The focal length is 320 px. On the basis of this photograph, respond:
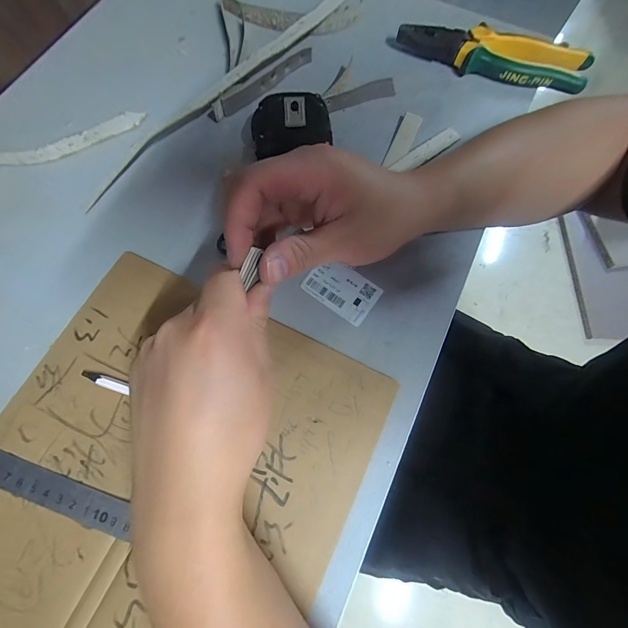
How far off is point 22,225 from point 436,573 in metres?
0.607

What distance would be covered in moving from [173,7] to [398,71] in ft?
0.895

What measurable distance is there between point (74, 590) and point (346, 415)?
0.203 m

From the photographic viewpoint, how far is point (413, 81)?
34.6 centimetres

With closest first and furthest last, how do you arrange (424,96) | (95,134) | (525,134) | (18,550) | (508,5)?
(18,550) < (525,134) < (95,134) < (424,96) < (508,5)

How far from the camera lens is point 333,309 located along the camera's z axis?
0.269 meters

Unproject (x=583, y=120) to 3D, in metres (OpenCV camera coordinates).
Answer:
(0.216, -0.156, 0.260)

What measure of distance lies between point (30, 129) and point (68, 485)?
0.335m

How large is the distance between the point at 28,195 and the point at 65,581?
30.8 cm

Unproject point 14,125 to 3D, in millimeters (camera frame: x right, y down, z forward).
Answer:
(-298, -187, 323)

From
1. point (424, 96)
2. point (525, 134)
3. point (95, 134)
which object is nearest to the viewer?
point (525, 134)

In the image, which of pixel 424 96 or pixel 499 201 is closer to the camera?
pixel 499 201

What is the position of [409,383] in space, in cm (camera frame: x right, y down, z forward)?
(7.4, 5.4, 25.0)

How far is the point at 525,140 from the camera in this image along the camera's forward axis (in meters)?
0.253

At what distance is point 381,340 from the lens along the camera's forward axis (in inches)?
10.28

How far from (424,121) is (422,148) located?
3.1 cm

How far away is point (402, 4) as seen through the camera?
0.415 metres

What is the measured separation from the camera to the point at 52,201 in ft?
0.960

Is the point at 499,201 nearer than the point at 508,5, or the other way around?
the point at 499,201

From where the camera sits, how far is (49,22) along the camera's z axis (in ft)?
1.125

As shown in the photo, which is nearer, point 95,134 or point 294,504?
point 294,504

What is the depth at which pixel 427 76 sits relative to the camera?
0.350 meters

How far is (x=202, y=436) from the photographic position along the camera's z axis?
14.6 centimetres
